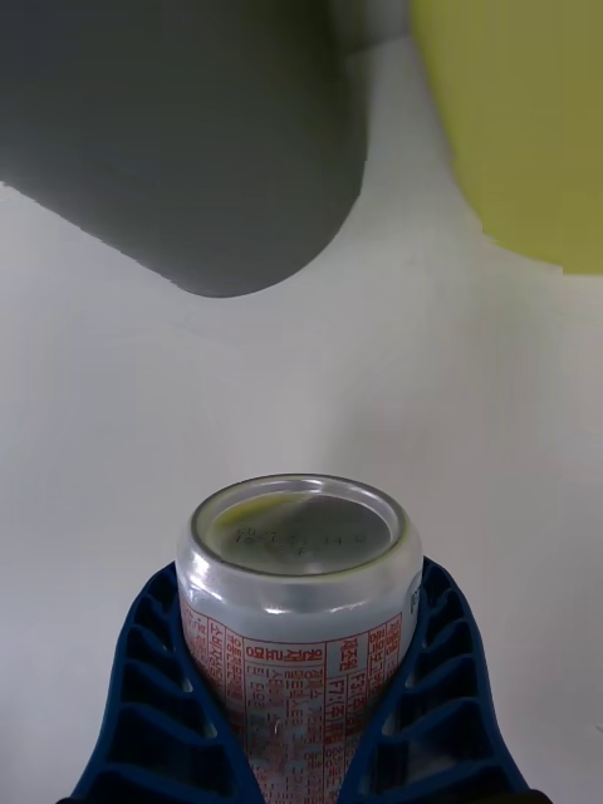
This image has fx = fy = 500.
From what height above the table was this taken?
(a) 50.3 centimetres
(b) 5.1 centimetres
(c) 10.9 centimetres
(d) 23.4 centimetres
(d) 23.4 centimetres
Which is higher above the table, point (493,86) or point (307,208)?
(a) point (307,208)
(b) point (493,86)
(b) point (493,86)
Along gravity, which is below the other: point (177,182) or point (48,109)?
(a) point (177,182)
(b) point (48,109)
(a) point (177,182)
